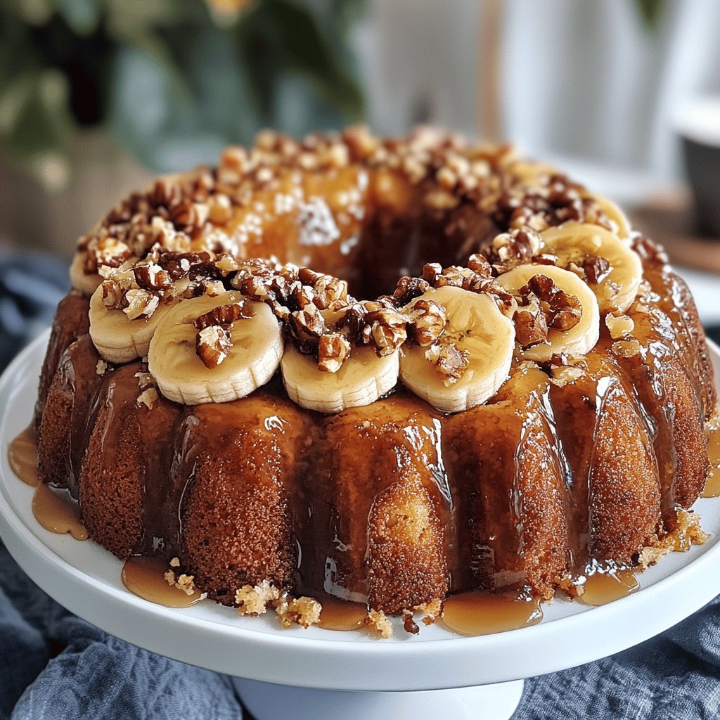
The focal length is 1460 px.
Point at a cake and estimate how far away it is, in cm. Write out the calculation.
Pixel: (387, 390)
Edge pixels: (43, 365), (714, 390)
Span in the image = √((714 - 43)² + (390 - 365)²) = 671 px
Physical span ≈ 21.3 cm
Depth = focal length · physical span / span in the image = 1460 · 21.3 / 671 = 46.3 cm
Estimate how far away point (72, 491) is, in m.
0.49
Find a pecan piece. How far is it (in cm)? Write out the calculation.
Pixel: (225, 315)
Edge pixels: (193, 324), (251, 306)
Span in the image = √((251 - 193)² + (324 - 306)²) = 61 px
Physical span ≈ 1.9 cm
Depth = focal length · physical span / span in the image = 1460 · 1.9 / 61 = 45.5 cm
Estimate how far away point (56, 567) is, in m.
0.45
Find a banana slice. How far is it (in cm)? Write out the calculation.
Pixel: (230, 372)
Edge pixels: (148, 363), (281, 342)
Span in the image = √((281 - 148)² + (363 - 342)²) = 135 px
Physical span ≈ 4.2 cm
Depth = focal length · physical span / span in the image = 1460 · 4.2 / 135 = 45.4 cm
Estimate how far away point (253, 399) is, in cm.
45.3
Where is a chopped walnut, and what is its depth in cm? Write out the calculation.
Pixel: (553, 302)
Edge pixels: (529, 280), (576, 324)
Span in the image = √((576 - 529)² + (324 - 280)²) = 64 px
Physical span ≈ 2.1 cm
Depth = focal length · physical span / span in the image = 1460 · 2.1 / 64 = 47.9 cm
